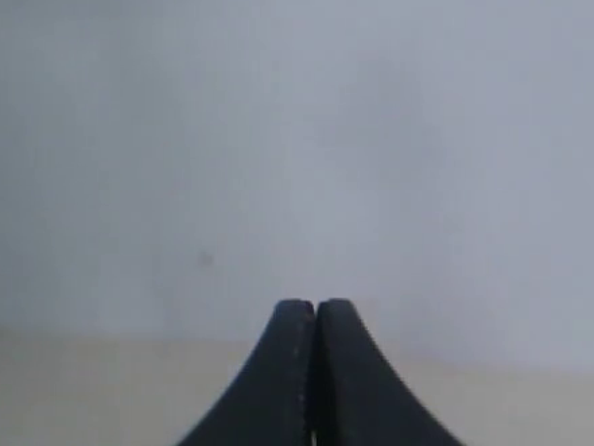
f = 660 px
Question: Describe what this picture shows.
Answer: A blurry view of a pale bluish-grey wall with a small dark spot on it, a beige area along the bottom, and a dark two-fingered gripper in front.

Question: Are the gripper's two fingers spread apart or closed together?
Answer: The two fingers look closed together, with only a thin dark line between them.

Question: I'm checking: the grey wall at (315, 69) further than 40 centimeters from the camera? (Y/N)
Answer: Y

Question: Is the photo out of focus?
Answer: Yes, the whole scene looks soft and blurry.

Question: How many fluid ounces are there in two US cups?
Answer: Two US cups hold 16 fluid ounces.

